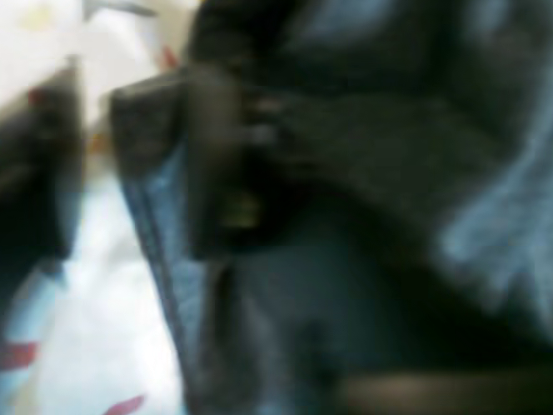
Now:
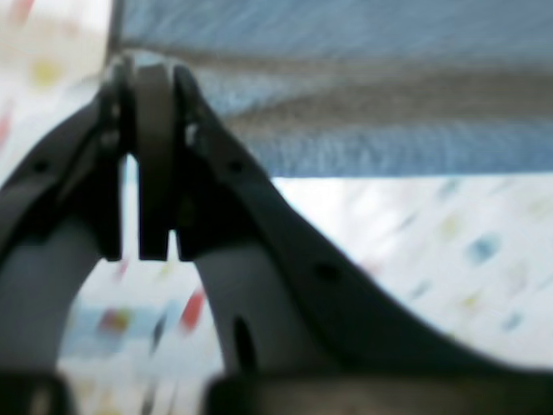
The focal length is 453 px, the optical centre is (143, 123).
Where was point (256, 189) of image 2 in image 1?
on the gripper
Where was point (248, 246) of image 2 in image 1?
on the gripper
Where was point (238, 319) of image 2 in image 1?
on the gripper
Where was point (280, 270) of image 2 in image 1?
on the gripper
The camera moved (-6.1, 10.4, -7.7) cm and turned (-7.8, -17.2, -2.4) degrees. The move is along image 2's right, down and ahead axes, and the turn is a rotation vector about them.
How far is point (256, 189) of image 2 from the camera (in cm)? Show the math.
In image 1: it moves with the camera, so can't triangulate
Estimated depth ≈ 8.0 cm
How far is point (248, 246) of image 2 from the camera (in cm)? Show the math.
In image 1: it moves with the camera, so can't triangulate
Estimated depth ≈ 7.4 cm
